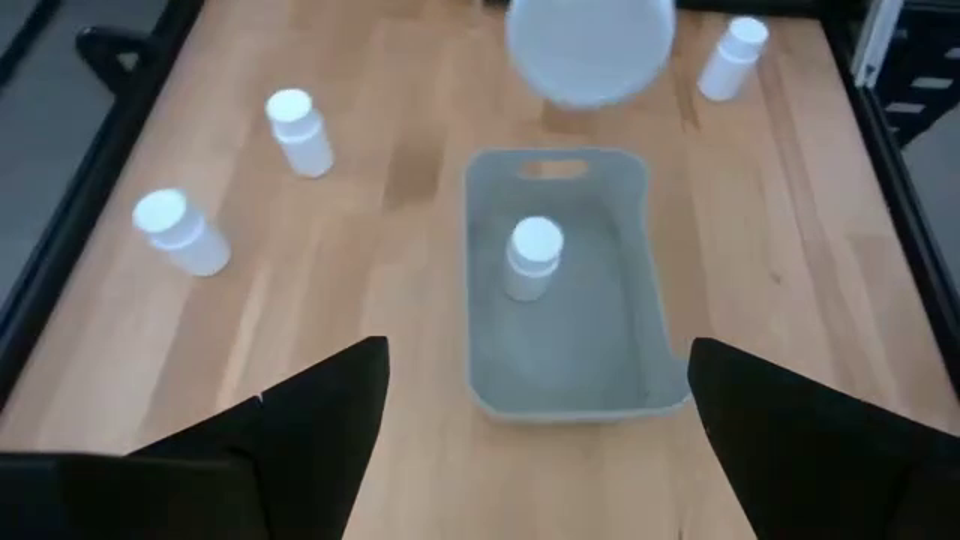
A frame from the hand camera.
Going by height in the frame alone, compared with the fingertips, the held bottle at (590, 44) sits higher.
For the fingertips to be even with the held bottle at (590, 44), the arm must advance 4.3 cm.
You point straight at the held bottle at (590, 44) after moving 1.7 cm right and 6.9 cm up.
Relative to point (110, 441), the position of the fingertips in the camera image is higher.
